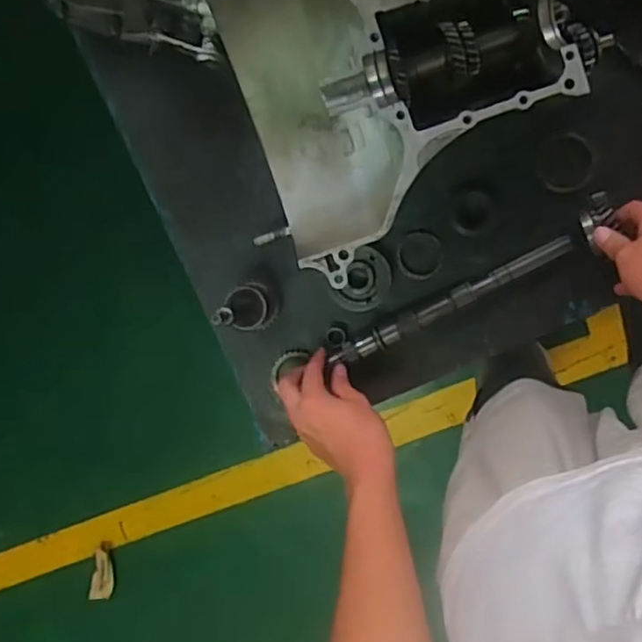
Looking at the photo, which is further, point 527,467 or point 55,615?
point 55,615

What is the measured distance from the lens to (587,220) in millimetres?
623

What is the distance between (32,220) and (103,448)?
0.626 m

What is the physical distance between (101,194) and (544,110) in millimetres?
1396

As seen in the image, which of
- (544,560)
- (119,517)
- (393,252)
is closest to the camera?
(544,560)

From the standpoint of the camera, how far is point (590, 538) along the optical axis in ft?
1.369

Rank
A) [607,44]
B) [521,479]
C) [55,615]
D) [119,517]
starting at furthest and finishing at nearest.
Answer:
1. [55,615]
2. [119,517]
3. [607,44]
4. [521,479]

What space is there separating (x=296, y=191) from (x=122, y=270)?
1201mm

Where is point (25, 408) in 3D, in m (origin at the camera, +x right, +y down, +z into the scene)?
(-0.753, 0.225, 1.731)

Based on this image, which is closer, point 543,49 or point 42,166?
point 543,49

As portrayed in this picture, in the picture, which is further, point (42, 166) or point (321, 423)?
point (42, 166)

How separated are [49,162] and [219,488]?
3.053ft

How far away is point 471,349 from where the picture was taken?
0.719 metres

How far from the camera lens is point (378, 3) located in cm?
56.4

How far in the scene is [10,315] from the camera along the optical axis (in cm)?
170.0

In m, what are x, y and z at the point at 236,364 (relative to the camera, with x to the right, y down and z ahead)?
(-0.093, 0.048, 0.741)

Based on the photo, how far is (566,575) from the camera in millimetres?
401

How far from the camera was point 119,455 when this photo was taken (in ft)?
6.037

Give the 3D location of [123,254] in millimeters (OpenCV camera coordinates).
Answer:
(-529, -179, 1799)

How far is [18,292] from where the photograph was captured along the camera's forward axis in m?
1.707

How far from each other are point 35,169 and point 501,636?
1631mm

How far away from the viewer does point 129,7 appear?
658mm

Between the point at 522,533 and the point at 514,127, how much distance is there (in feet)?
1.292
